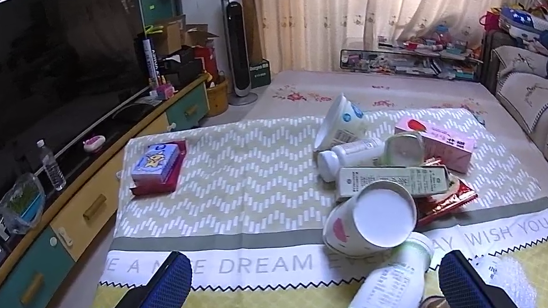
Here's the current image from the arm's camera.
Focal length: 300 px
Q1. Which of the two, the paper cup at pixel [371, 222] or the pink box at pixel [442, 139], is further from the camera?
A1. the pink box

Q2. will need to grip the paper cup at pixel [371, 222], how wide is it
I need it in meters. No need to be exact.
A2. 0.05 meters

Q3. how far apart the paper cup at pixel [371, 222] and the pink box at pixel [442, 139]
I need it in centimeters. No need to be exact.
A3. 24 centimeters

